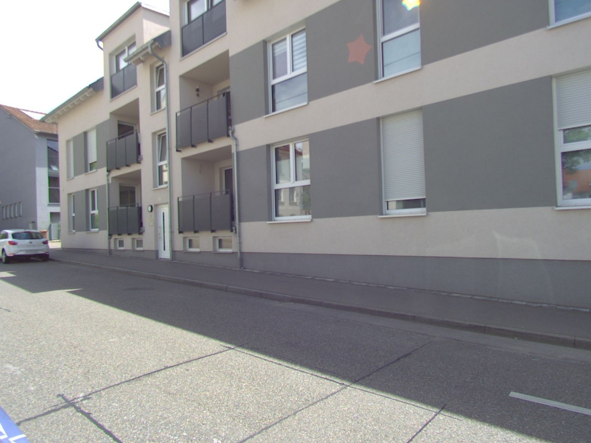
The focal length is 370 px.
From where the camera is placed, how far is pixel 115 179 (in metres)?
16.9

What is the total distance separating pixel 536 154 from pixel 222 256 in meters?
8.56

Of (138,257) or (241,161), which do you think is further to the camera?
(138,257)

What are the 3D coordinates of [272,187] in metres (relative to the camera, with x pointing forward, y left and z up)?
(10.44, 0.66, 0.92)

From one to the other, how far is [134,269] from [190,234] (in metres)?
2.17

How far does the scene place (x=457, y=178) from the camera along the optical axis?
7154 millimetres

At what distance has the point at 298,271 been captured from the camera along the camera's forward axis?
9.71m

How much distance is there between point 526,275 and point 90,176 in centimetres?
1871

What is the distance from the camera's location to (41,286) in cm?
968

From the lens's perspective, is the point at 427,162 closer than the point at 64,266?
Yes

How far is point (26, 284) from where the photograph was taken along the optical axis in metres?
10.0

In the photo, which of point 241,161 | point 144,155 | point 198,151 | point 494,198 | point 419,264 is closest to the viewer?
point 494,198

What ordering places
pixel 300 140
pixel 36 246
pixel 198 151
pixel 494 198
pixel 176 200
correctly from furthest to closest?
pixel 36 246
pixel 176 200
pixel 198 151
pixel 300 140
pixel 494 198

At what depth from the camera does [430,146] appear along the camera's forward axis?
7463 millimetres

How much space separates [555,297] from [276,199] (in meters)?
6.68

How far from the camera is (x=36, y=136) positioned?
99.0 feet

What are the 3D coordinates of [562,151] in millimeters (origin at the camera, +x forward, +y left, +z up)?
(6344, -4429, 1139)

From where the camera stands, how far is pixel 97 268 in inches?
524

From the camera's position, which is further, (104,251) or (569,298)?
(104,251)

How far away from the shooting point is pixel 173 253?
527 inches

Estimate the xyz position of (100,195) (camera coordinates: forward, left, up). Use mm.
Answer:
(17499, 9384, 1233)

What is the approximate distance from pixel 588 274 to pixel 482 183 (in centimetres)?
208

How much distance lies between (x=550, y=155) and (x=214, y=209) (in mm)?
8606
